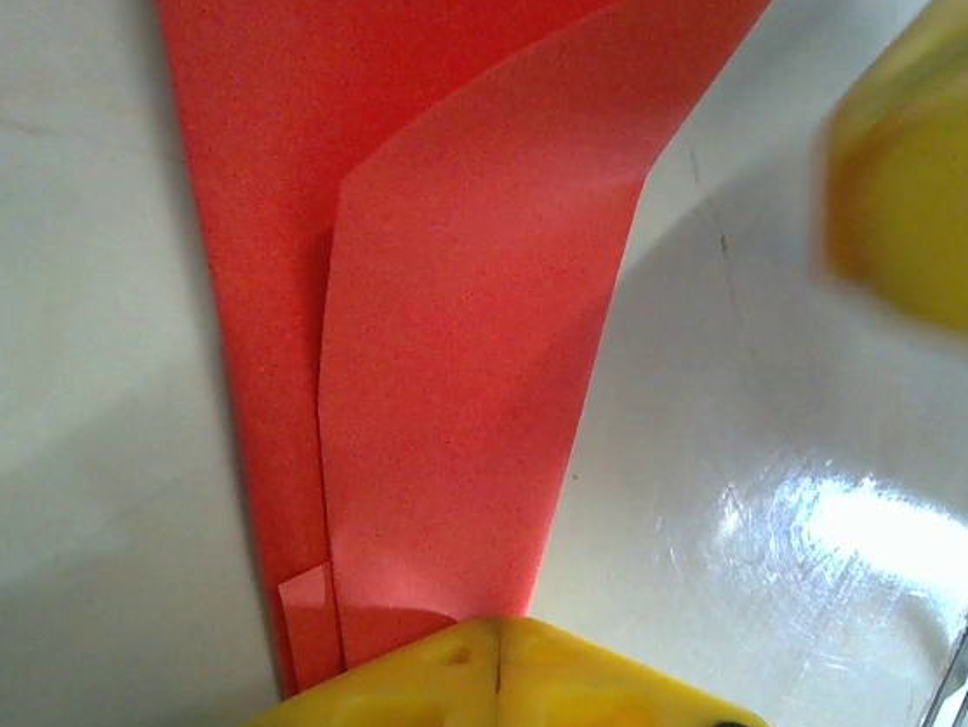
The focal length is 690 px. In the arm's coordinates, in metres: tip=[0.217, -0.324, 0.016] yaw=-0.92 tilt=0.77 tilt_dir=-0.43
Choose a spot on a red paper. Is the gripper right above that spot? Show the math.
Red paper: at (489, 211)
Going straight down, the gripper lands at: (486, 648)
Error right in the image: about -0.002 m
Error up in the image: about 0.060 m
Image right, in the arm's axes = (cos(yaw), sin(yaw)) = (cos(-0.92), sin(-0.92)) = (0.606, -0.796)
Image up, in the arm's axes = (-sin(yaw), cos(yaw)) = (0.796, 0.606)
Move = error right * image right + error up * image up = -0.002 * (0.606, -0.796) + 0.060 * (0.796, 0.606) = (0.047, 0.038) m
New position = tip + move = (0.217, -0.324) + (0.047, 0.038) = (0.264, -0.286) m
Length of the move = sqrt(0.047^2 + 0.038^2) = 0.060 m
Lined up (within 0.02 m)? 0.060 >= 0.02, so no
